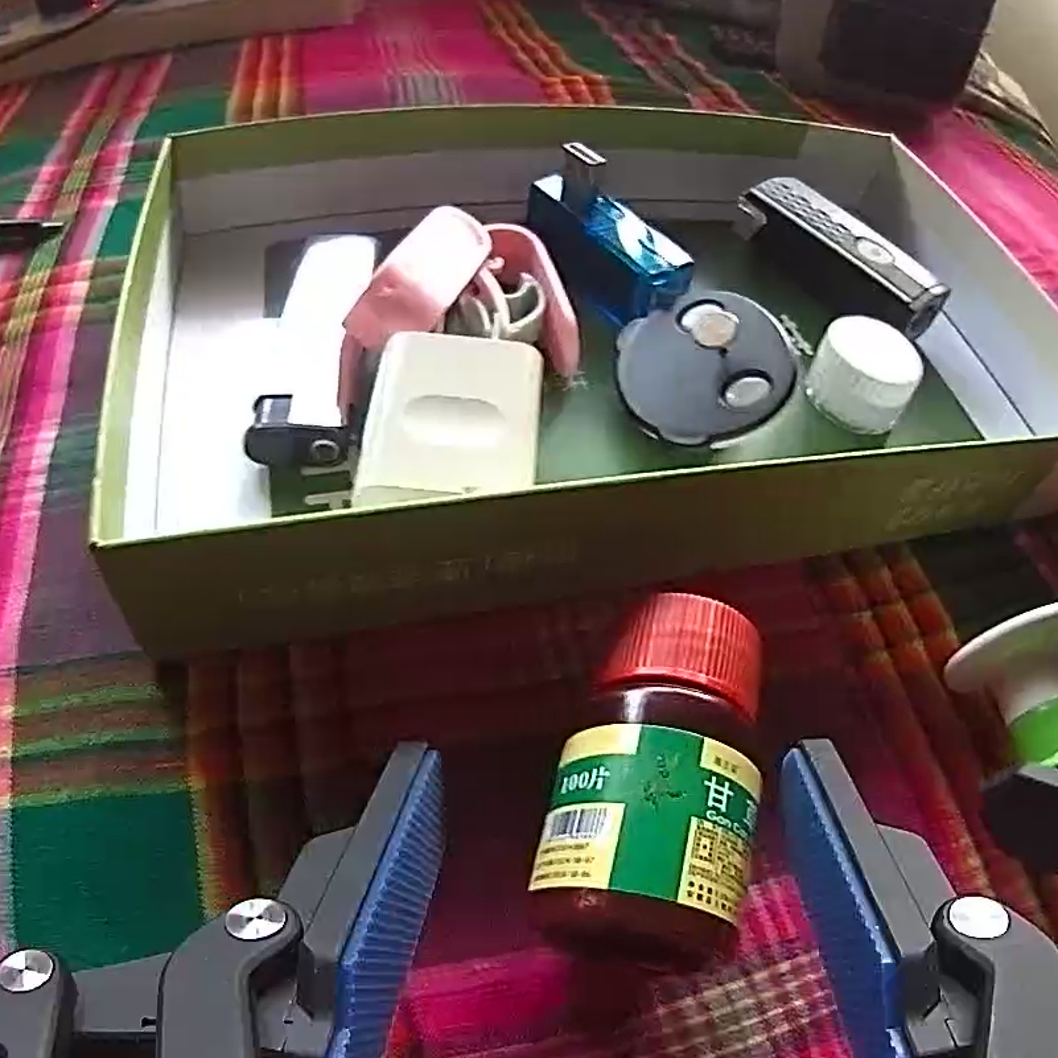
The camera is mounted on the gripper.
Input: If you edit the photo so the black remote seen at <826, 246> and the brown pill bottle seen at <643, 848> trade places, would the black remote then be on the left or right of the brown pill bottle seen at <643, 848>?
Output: Left.
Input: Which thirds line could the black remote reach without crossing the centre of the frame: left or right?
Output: Right.
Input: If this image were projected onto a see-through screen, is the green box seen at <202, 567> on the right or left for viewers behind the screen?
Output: Right.
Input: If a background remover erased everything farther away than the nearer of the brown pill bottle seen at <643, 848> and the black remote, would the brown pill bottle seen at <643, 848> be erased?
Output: No.
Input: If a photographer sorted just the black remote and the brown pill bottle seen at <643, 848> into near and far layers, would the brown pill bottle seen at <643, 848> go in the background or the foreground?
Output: The foreground.
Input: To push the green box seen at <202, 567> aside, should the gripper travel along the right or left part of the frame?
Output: Left.
